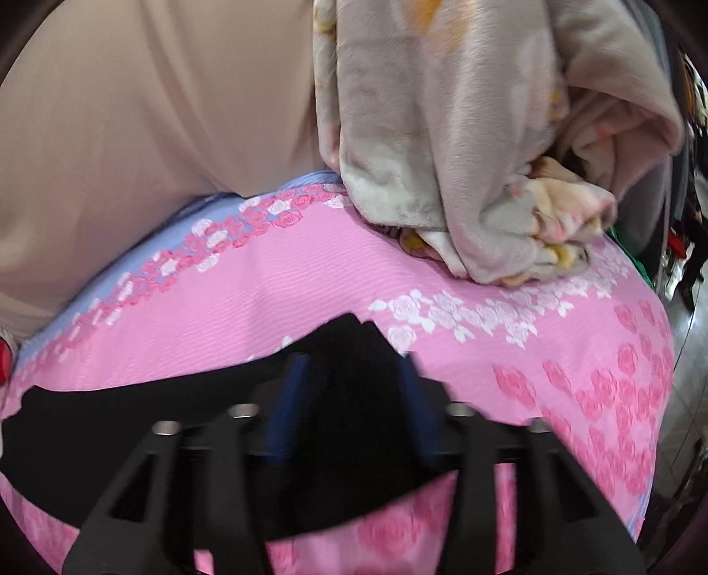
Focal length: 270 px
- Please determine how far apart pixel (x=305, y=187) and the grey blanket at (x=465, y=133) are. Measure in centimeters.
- 29.0 centimeters.
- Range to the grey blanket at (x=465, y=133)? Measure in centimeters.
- 17.1 centimeters.
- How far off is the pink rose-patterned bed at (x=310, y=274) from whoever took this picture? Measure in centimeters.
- 27.2 centimeters.
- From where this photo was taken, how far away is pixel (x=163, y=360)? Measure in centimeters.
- 22.5 centimeters.
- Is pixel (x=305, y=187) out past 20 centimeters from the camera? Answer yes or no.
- Yes.
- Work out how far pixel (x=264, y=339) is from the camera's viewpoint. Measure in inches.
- 8.8 inches.
